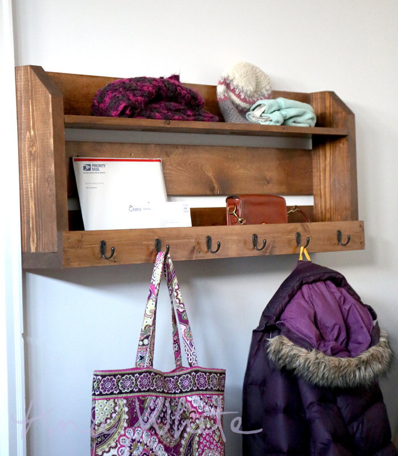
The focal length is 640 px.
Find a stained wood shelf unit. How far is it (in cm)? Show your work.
Pixel: (181, 177)
Opposite edges: (21, 168), (354, 185)
Size in pixels = sqrt((354 - 21)**2 + (185 - 168)**2) = 333 px
Physical size ~ 116.8 cm
Depth = focal length * physical size / size in pixels = 640 * 116.8 / 333 = 224.5 cm
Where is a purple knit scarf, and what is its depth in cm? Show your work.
Pixel: (151, 100)
Opposite edges: (94, 97), (217, 117)
Size in pixels = sqrt((217 - 94)**2 + (117 - 97)**2) = 125 px
Physical size ~ 42.2 cm
Depth = focal length * physical size / size in pixels = 640 * 42.2 / 125 = 216.1 cm
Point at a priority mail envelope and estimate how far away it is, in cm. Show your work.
Pixel: (117, 190)
Opposite edges: (79, 198), (164, 179)
Size in pixels = sqrt((164 - 79)**2 + (198 - 179)**2) = 87 px
Physical size ~ 30.0 cm
Depth = focal length * physical size / size in pixels = 640 * 30.0 / 87 = 220.7 cm
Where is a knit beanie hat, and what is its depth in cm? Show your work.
Pixel: (241, 90)
Opposite edges: (224, 120), (256, 66)
Size in pixels = sqrt((256 - 224)**2 + (120 - 66)**2) = 63 px
Physical size ~ 22.7 cm
Depth = focal length * physical size / size in pixels = 640 * 22.7 / 63 = 230.6 cm
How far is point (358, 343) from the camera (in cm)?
215.7
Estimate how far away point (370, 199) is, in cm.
271.2
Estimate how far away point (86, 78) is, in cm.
226.6
